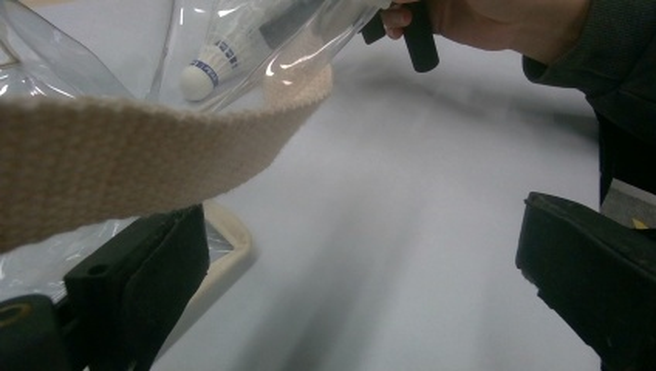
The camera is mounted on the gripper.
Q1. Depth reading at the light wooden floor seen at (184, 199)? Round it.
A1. not in view

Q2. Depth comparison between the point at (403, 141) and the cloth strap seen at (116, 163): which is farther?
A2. the point at (403, 141)

